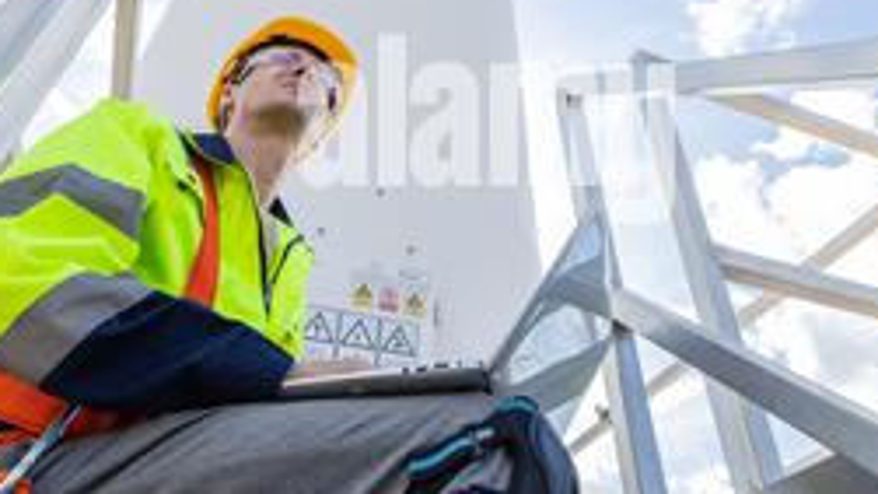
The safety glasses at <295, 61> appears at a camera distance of 1.45 meters.
